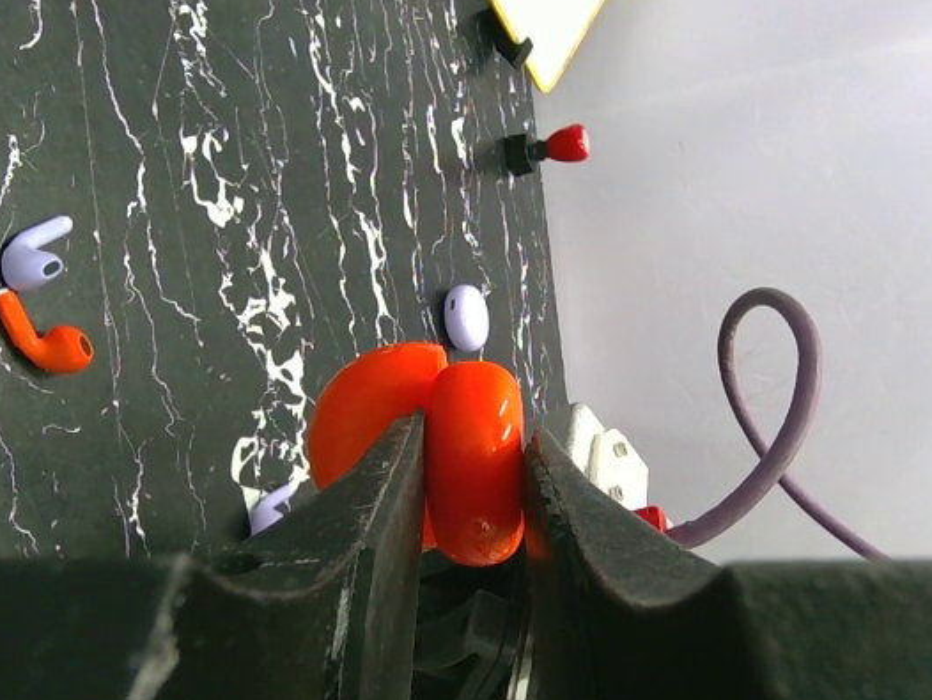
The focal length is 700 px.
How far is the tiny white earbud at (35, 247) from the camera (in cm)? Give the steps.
Actual span: about 1.8 cm
Edges: (26, 228), (52, 279)
Span in pixels = sqrt((52 - 26)^2 + (279 - 228)^2) = 57 px
Distance from the camera = focal length * actual span / span in pixels = 700 * 1.8 / 57 = 22.1 cm
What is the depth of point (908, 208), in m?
0.69
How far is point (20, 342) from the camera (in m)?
0.21
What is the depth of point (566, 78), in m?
0.82
